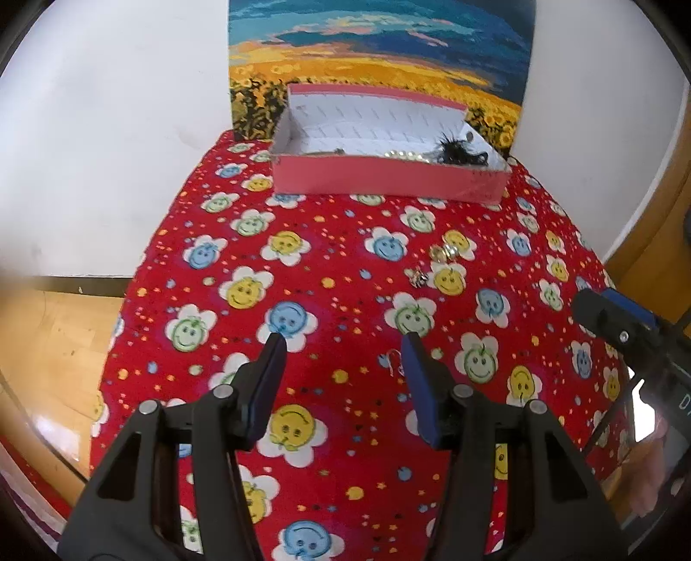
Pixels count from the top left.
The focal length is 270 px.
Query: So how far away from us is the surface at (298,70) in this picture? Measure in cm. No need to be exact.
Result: about 30cm
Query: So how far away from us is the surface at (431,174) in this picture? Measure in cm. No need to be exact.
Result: about 25cm
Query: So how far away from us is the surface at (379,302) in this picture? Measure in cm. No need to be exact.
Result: about 19cm
